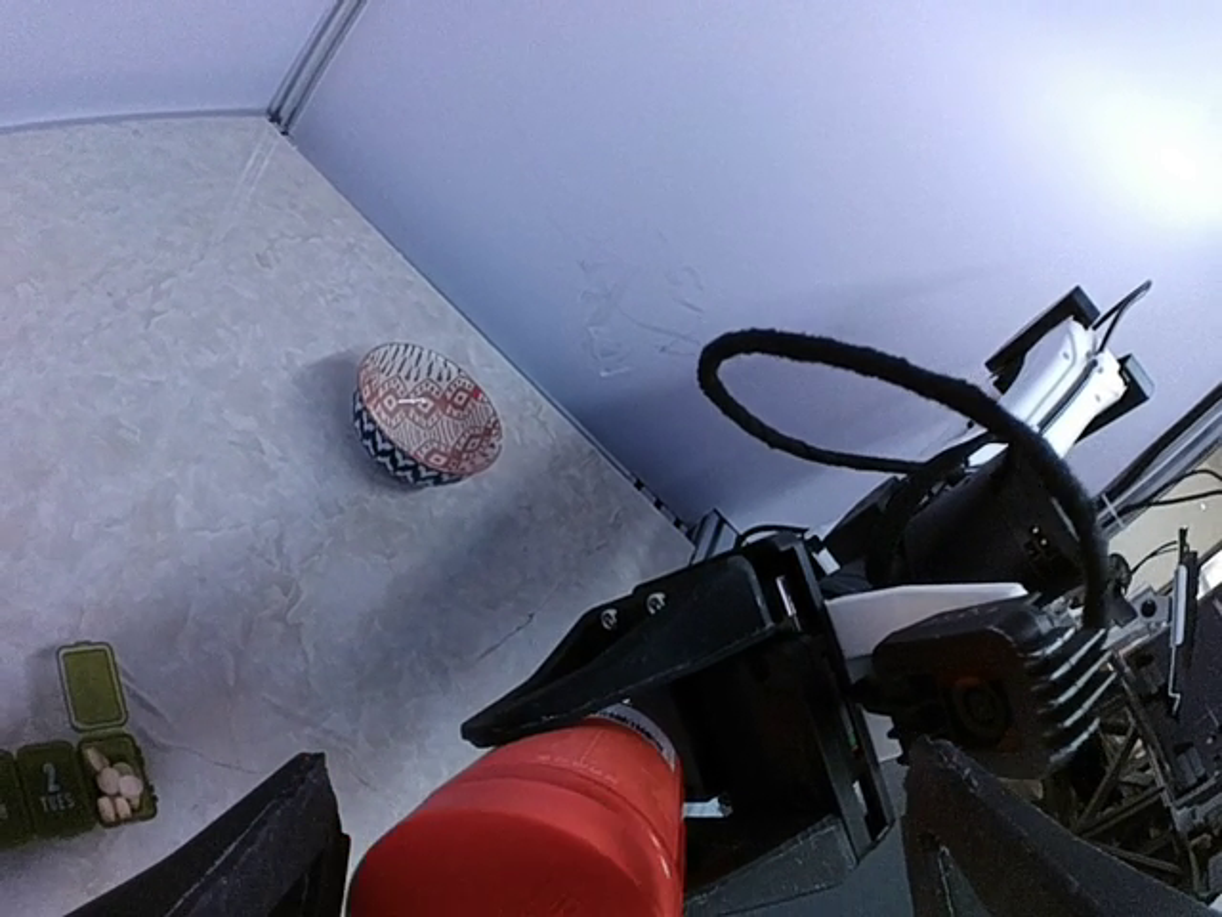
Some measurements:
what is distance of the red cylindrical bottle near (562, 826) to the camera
8.3 cm.

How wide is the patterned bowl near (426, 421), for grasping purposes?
11.5 cm.

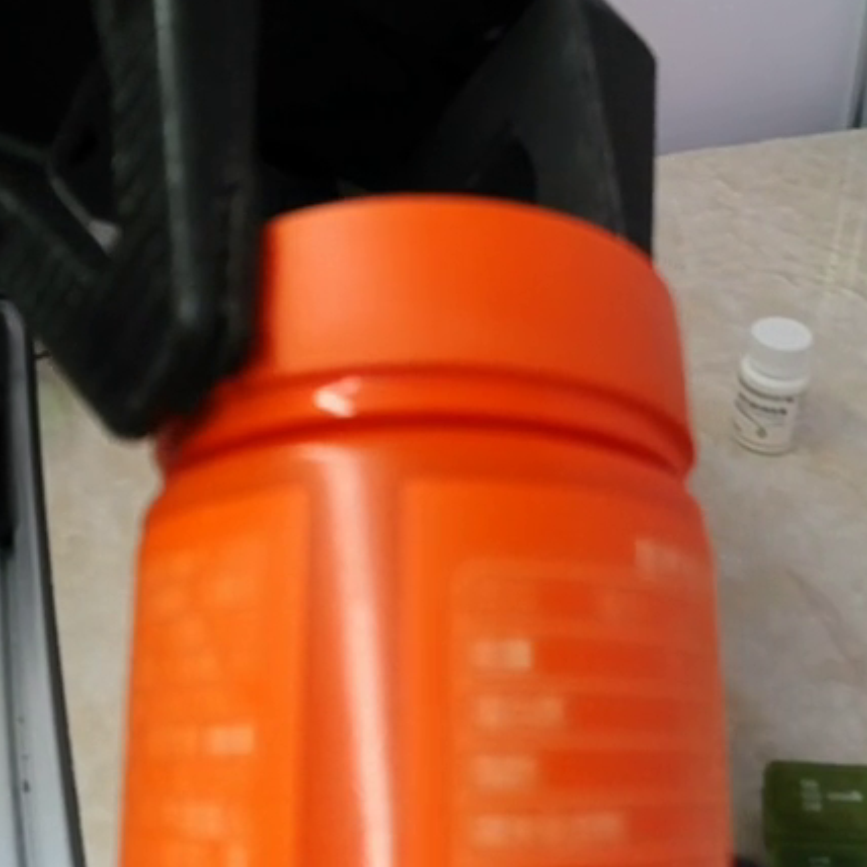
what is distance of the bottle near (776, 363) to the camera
45.3 cm.

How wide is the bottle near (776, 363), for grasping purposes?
3.0 cm.

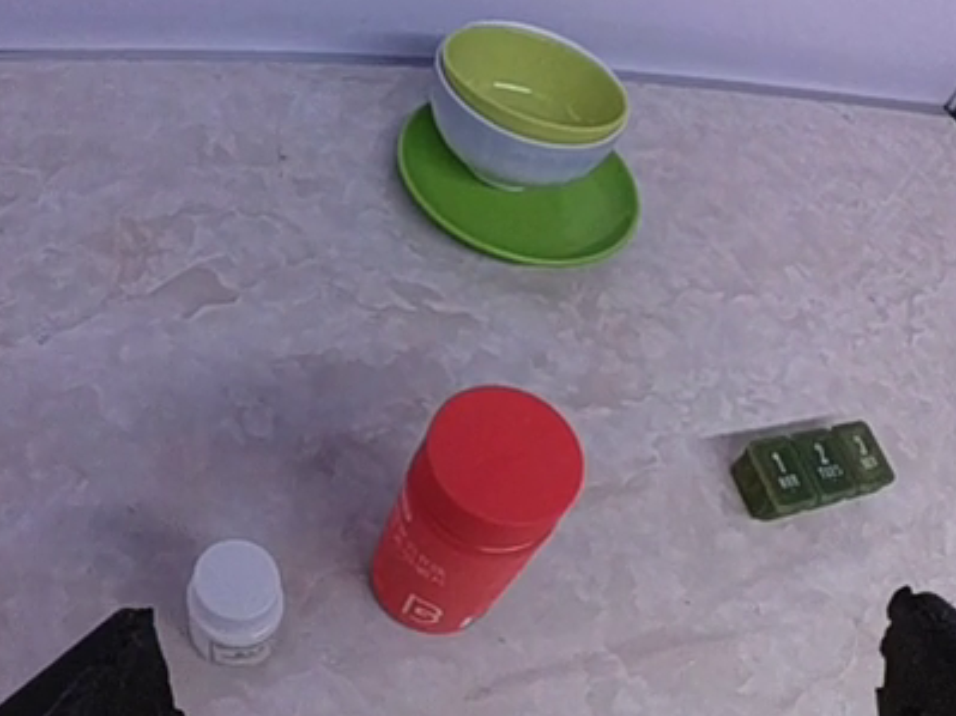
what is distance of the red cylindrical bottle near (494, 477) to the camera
25.1 cm.

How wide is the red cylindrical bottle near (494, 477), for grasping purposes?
4.7 cm.

